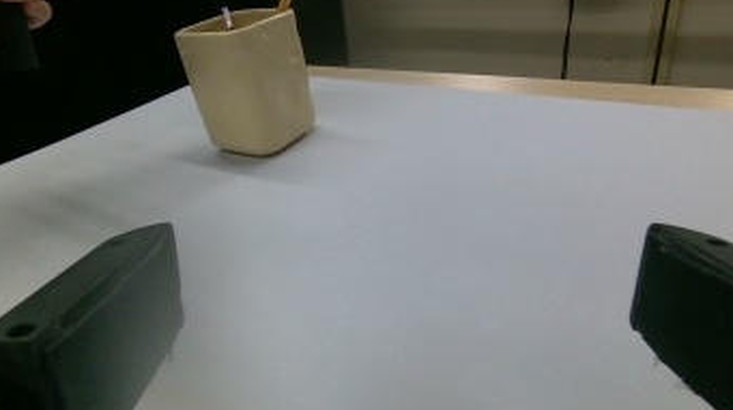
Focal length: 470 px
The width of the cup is 0.098 m.
